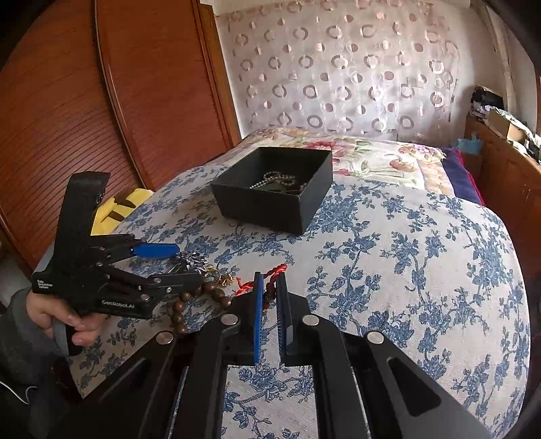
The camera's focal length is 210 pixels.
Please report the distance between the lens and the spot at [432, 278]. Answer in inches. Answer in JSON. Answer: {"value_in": 6}
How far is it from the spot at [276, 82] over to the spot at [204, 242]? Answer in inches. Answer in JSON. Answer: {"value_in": 83}
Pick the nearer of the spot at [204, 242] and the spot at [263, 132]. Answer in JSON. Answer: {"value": "spot at [204, 242]"}
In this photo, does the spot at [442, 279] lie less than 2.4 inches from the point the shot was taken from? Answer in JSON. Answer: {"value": false}
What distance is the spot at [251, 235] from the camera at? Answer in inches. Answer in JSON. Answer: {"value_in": 10}
